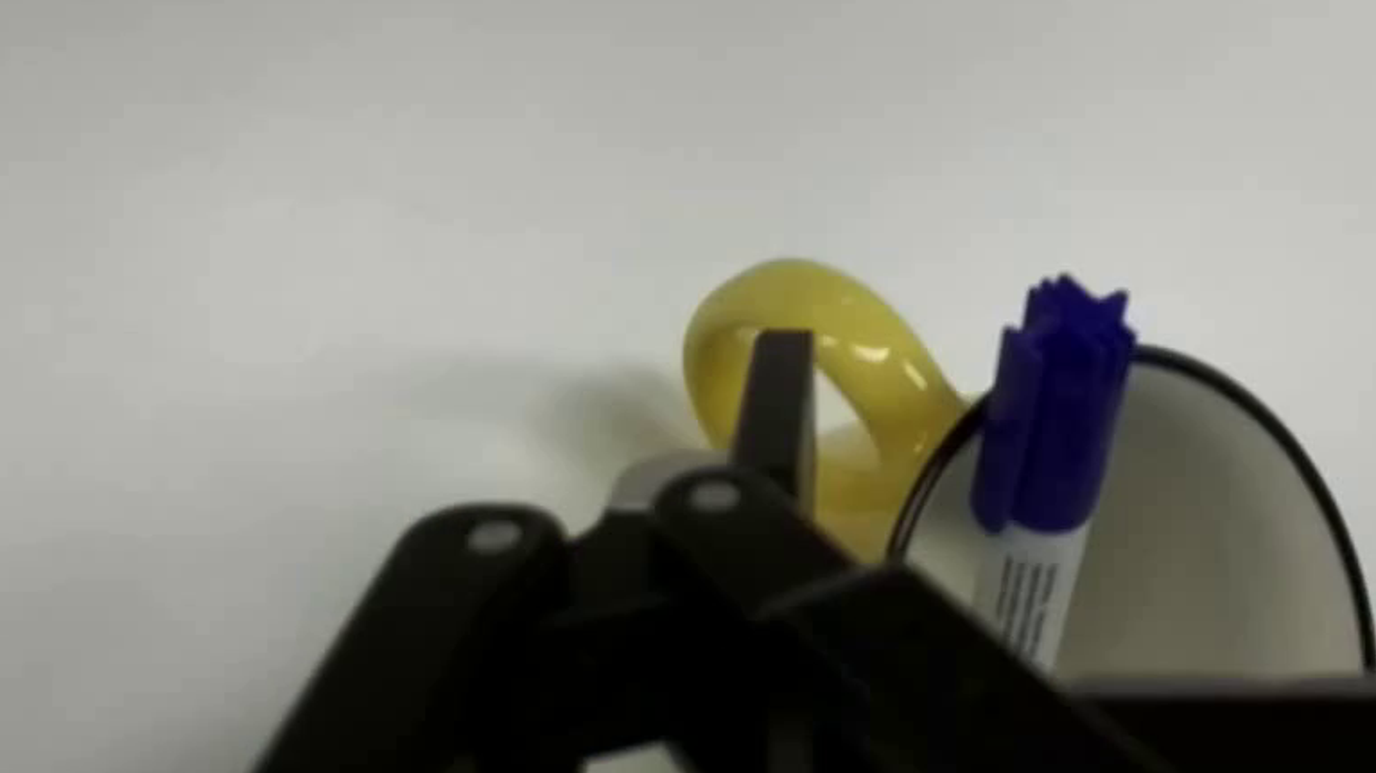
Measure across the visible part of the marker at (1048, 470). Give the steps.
Actual size ~ 1.7 cm
Endpoints: (980, 454), (1101, 483)
Apparent size = sqrt((1101 - 980)**2 + (483 - 454)**2) = 124 px
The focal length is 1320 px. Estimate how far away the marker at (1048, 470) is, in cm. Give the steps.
Depth = focal length * actual size / apparent size = 1320 * 1.7 / 124 = 18.1 cm
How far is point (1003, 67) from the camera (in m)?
0.315
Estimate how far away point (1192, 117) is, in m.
0.344
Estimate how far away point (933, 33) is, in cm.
30.6
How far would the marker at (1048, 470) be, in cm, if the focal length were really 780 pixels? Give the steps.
Depth = focal length * actual size / apparent size = 780 * 1.7 / 124 = 10.7 cm
